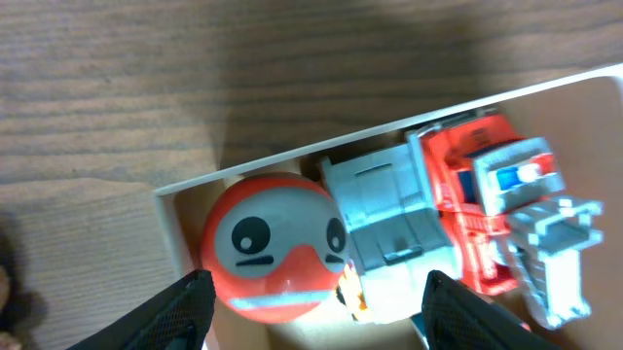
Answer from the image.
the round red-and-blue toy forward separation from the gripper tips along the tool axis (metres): 0.027
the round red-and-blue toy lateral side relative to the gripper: left
